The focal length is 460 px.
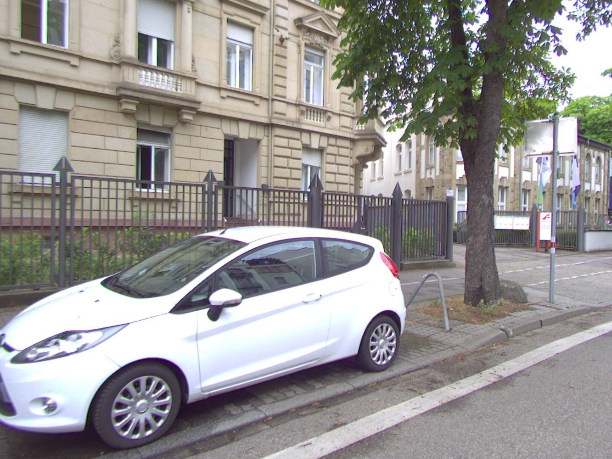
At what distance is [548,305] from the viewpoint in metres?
7.96

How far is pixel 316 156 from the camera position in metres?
18.3

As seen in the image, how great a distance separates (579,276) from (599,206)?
31708mm

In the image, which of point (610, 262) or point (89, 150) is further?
point (610, 262)

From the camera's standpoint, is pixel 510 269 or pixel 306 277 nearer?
pixel 306 277

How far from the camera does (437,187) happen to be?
28.6 m

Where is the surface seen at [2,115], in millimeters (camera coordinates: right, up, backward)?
(-7645, 2769, -11706)

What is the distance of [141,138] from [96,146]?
146 cm

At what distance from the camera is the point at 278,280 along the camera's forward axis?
469 cm

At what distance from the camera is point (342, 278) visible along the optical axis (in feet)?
14.5

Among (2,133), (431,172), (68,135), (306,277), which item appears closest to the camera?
(306,277)

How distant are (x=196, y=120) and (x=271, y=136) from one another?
2904 mm

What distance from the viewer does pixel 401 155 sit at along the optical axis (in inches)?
1403

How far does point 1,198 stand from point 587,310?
13.4 metres

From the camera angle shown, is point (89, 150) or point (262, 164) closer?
point (89, 150)

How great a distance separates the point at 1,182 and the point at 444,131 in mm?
10839

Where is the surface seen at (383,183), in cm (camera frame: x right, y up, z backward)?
(655, 378, -3838)

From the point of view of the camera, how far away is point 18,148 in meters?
12.1

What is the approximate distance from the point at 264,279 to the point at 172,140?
35.1 ft

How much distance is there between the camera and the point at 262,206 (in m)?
16.7

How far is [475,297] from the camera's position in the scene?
739cm

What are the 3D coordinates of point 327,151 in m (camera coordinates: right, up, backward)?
(0.86, 3.04, -18.34)

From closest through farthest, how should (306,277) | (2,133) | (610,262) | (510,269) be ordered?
(306,277), (2,133), (510,269), (610,262)
